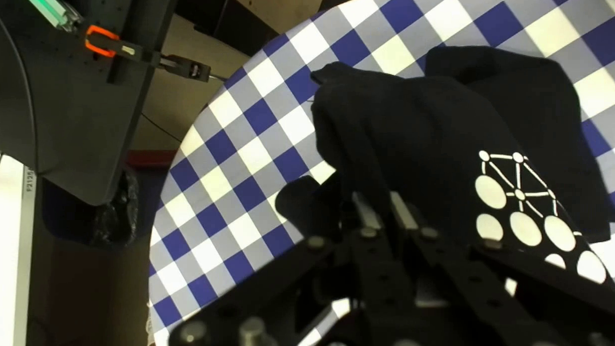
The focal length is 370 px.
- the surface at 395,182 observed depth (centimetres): 17.5
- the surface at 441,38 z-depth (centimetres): 47.6
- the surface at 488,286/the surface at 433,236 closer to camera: surface at 488,286
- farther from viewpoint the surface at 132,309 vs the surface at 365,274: surface at 132,309
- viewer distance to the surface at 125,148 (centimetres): 46.5
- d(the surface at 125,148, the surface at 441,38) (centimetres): 42.8
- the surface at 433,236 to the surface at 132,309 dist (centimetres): 166.3
